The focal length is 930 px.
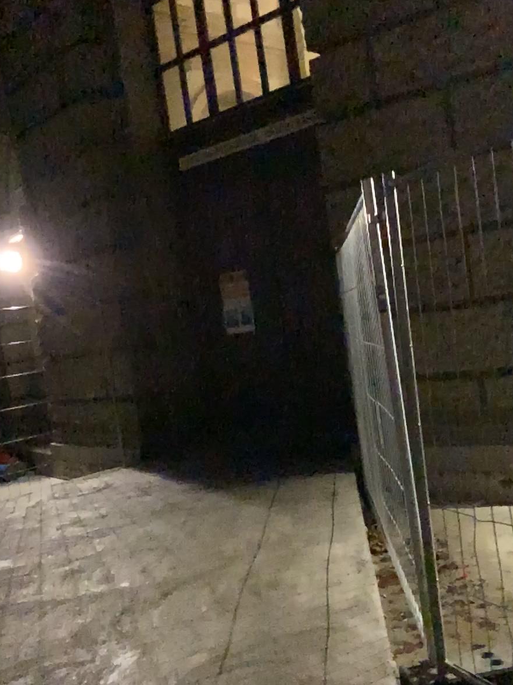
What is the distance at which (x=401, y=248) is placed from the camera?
3351 millimetres

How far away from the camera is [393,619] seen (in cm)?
395

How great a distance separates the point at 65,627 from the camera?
4414 mm

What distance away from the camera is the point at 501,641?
140 inches

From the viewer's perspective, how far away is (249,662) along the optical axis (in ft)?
12.2

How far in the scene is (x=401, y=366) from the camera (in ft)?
11.4

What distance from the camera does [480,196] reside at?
291 cm

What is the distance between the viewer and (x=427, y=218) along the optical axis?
321 cm
